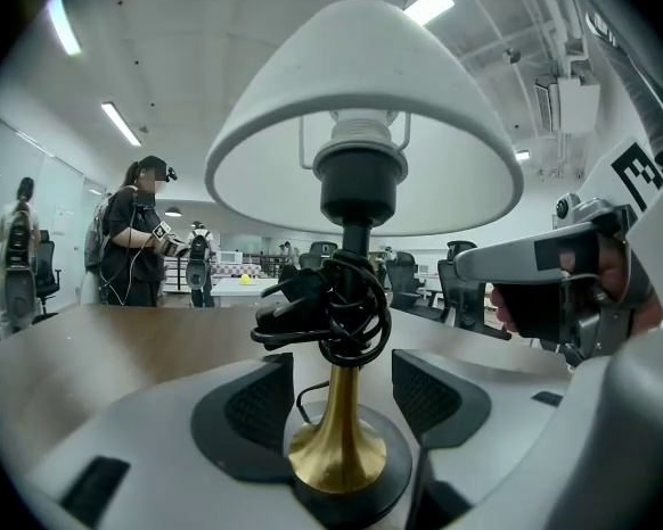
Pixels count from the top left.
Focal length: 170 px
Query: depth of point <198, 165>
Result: Around 3.140m
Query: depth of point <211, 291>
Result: Around 0.787m
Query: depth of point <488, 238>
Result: Around 3.196m
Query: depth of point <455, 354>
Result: Around 0.305m
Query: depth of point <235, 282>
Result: Around 1.111m
